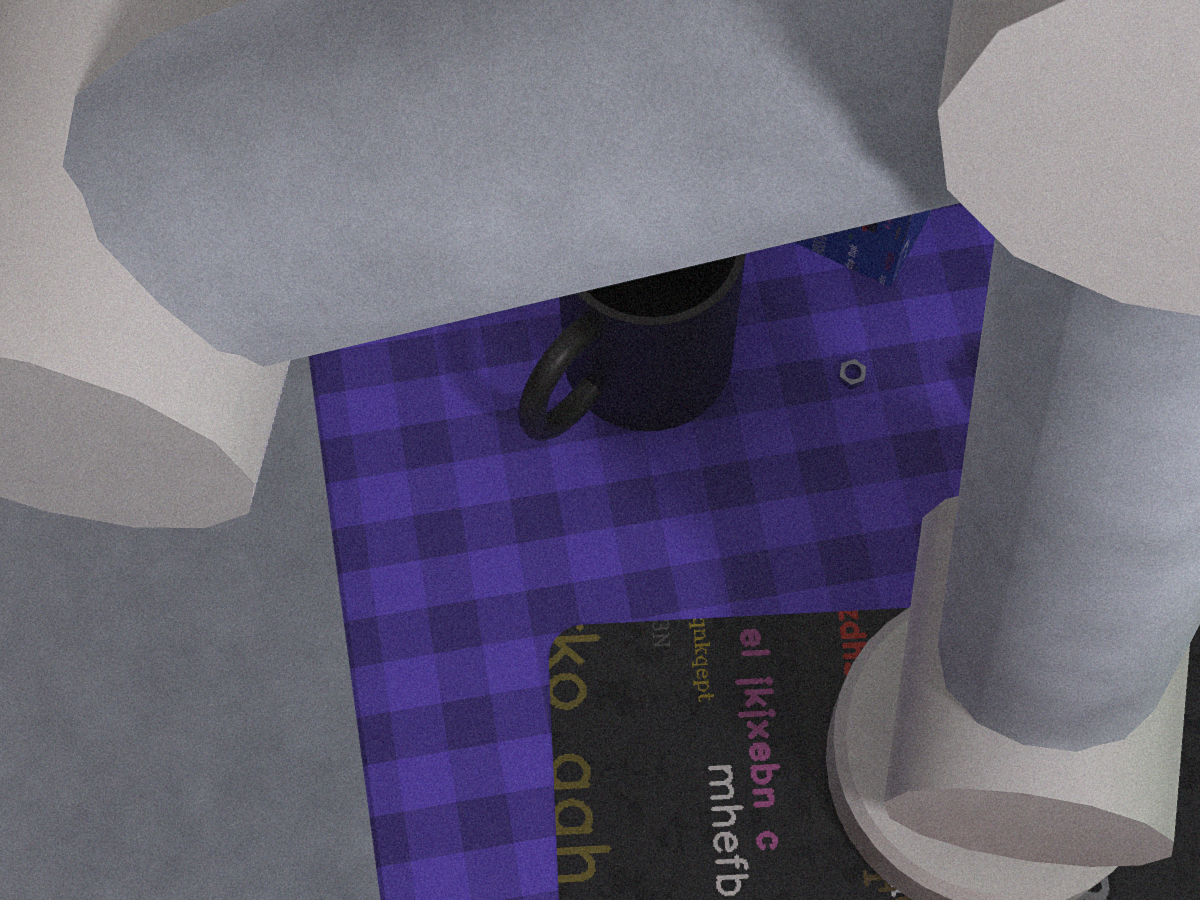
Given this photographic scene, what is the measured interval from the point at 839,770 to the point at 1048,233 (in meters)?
0.431

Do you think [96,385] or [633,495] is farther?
[633,495]

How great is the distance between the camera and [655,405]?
2.437ft

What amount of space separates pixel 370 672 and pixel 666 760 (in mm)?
114

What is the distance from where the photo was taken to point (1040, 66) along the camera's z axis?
23.9cm

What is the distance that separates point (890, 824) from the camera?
0.671 meters

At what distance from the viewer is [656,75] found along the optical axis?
0.945 ft

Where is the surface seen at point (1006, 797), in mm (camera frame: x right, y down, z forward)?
(116, 99, 564)

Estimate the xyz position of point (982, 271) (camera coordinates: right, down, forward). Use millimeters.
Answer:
(153, -71, 791)

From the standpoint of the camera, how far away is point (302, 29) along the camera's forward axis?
33.1 centimetres

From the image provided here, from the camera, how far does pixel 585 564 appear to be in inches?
29.35

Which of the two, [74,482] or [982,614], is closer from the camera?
[74,482]

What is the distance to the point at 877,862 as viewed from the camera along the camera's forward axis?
685 millimetres

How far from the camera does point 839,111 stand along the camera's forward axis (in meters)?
0.278

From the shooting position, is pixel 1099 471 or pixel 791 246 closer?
pixel 1099 471

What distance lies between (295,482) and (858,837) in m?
0.929

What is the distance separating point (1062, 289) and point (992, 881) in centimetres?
37.7
